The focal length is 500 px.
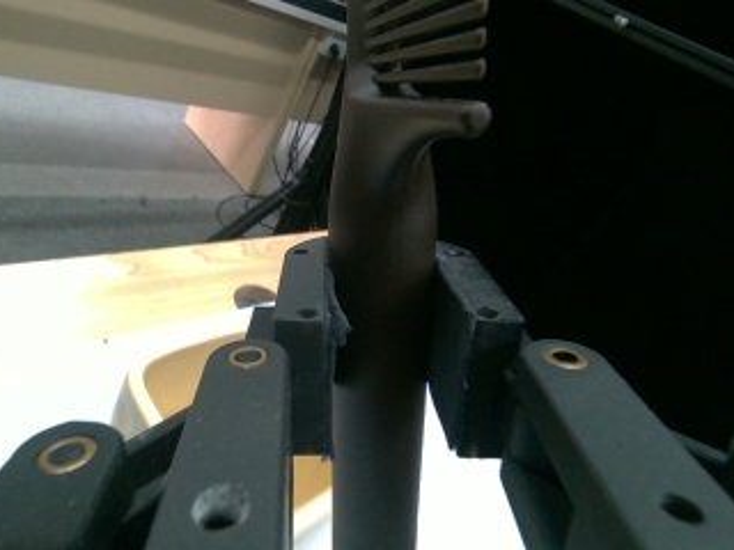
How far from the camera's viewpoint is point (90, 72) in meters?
1.244

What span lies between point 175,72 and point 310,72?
1.536ft

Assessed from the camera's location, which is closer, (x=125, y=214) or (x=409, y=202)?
(x=409, y=202)

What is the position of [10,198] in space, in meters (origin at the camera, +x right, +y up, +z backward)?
(-0.974, 0.211, -1.274)

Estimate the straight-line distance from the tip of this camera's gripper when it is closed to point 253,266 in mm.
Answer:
358

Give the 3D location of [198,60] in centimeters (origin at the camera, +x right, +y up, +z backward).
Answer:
(-49.5, 63.1, -142.0)

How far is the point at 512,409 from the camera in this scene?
81mm

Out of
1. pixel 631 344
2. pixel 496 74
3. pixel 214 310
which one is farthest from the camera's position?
pixel 496 74

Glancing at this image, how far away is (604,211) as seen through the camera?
1.118 meters

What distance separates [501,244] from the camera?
1.277 metres

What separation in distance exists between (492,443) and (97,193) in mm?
1639

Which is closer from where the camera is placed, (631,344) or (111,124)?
(631,344)

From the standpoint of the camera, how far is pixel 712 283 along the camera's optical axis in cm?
101.2

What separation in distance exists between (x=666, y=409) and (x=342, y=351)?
1190 millimetres

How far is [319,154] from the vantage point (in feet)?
4.914

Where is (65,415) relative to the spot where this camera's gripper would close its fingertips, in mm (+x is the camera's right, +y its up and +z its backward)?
(-165, -75, -146)

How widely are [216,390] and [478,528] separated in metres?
0.329

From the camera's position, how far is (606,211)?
111.4 cm

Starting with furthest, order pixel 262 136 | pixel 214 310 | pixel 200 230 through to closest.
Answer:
pixel 262 136
pixel 200 230
pixel 214 310

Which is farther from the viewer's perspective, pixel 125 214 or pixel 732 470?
pixel 125 214

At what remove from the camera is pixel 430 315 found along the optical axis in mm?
100

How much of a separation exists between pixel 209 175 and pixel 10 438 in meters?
1.733

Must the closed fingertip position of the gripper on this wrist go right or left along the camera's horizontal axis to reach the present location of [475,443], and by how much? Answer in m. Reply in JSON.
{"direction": "right", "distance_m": 0.019}

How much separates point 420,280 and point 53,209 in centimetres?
152.1

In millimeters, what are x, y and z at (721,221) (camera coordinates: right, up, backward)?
(666, 102, -995)

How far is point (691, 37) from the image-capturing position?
1007 millimetres

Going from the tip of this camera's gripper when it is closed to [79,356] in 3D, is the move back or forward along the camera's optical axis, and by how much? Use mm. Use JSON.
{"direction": "forward", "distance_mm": 178}
